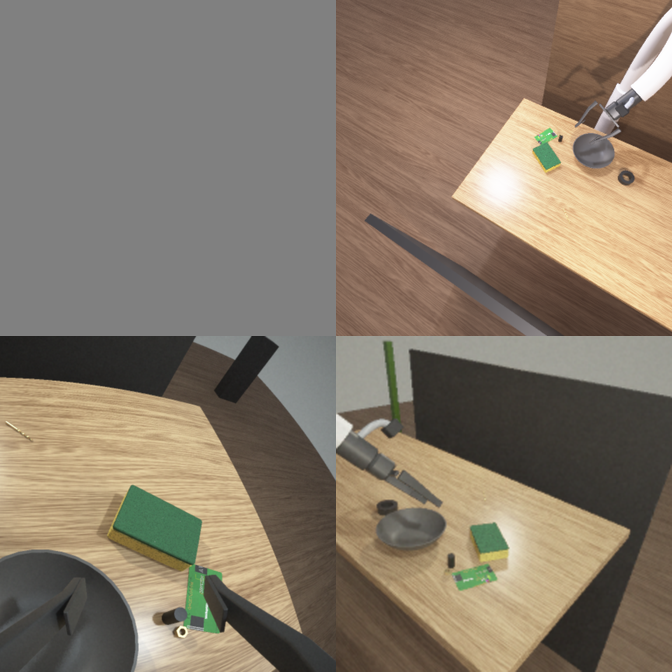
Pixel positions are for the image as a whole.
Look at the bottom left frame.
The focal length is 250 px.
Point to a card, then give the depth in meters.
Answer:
(197, 602), 0.294 meters

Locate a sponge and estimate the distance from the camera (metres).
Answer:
(156, 529), 0.288 metres

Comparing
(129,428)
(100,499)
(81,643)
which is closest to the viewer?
(81,643)

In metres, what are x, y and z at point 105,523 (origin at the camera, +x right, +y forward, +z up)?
(-0.074, 0.295, -0.023)

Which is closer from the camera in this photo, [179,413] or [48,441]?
[48,441]

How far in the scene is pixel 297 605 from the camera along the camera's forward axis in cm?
173.9

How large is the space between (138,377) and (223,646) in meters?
0.682

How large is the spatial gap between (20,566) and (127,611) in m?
0.106

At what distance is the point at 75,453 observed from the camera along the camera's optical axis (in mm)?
330

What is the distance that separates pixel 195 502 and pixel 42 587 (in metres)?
0.253

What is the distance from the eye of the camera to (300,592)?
1.826 m

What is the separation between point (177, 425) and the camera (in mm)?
484

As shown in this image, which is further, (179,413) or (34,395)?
(179,413)

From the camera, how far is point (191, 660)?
249mm

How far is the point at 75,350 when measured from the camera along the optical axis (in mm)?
521

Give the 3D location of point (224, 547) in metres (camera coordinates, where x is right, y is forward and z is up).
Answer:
(0.084, 0.365, -0.064)

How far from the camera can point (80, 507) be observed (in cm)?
29.0

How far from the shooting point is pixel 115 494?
1.066 ft

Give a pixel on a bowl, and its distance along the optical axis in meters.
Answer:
(33, 587), 0.207 meters

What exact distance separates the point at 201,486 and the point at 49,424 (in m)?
0.260

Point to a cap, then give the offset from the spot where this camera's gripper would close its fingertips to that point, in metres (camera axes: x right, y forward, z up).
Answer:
(174, 616), offset (0.022, 0.092, -0.063)
